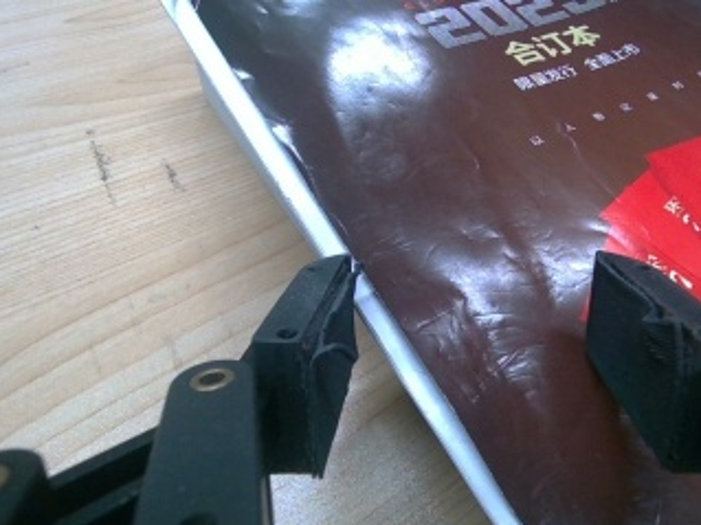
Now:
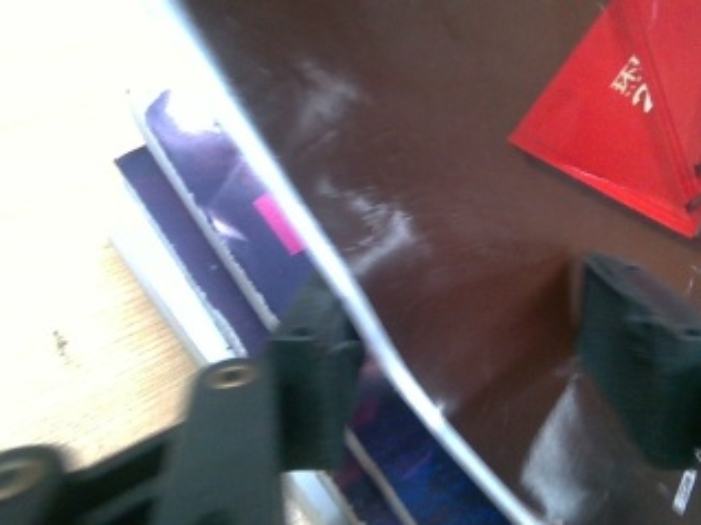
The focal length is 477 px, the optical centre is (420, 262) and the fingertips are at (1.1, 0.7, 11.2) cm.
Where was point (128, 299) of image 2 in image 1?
[221, 146]
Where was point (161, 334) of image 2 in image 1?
[246, 173]
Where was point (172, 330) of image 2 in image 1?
[256, 171]
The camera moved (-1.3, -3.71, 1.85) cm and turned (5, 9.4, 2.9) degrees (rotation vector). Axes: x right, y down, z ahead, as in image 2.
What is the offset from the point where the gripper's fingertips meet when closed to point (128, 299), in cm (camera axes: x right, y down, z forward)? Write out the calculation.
Same point in image 1: (221, 146)
Lens distortion: small
Corrected for the turn = (221, 146) rotated by (-5, -9.4, -2.9) degrees = (121, 194)
Shift in y = 194 - 299 = -105 px
Pixels from centre = 194 - 262 = -68 px
Depth = (focal length × move down - pixels from centre × move ahead) / shift = (477 × (-3.71) - (-68) × 1.85) / (-105) = (-1769.67 - (-125.8)) / (-105) = -1643.87 / (-105) = 15.7 cm
Right of the camera = (x - centre x) × depth / focal length = (128 - 420) × 15.7 / 477 = -9.6 cm
Down from the camera = (y - centre y) × depth / focal length = (299 - 262) × 15.7 / 477 = 1.2 cm
Offset = (right, down, depth) - fingertips = (-9.6, 1.2, 15.7) - (1.1, 0.7, 11.2) = (-10.7, 0.5, 4.5) cm
Would closing now pinch that exact spot? no
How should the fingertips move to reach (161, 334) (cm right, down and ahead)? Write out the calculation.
Same point in image 1: (246, 173)
Lens distortion: small
Corrected for the turn = (246, 173) rotated by (-5, -9.4, -2.9) degrees = (150, 222)
Shift in y = 222 - 334 = -112 px
Pixels from centre = 222 - 262 = -40 px
Depth = (focal length × move down - pixels from centre × move ahead) / shift = (477 × (-3.71) - (-40) × 1.85) / (-112) = (-1769.67 - (-74)) / (-112) = -1695.67 / (-112) = 15.1 cm
Right of the camera = (x - centre x) × depth / focal length = (161 - 420) × 15.1 / 477 = -8.2 cm
Down from the camera = (y - centre y) × depth / focal length = (334 - 262) × 15.1 / 477 = 2.3 cm
Offset = (right, down, depth) - fingertips = (-8.2, 2.3, 15.1) - (1.1, 0.7, 11.2) = (-9.3, 1.6, 3.9) cm
Would closing now pinch that exact spot? no
